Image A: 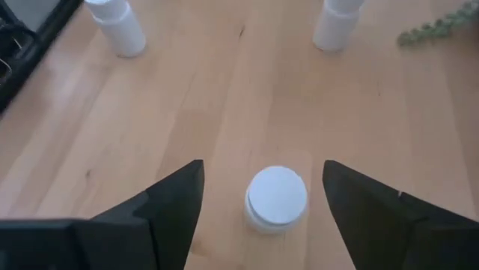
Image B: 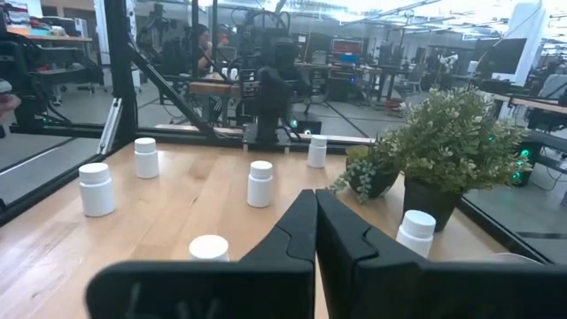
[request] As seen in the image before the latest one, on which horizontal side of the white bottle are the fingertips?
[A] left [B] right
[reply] B
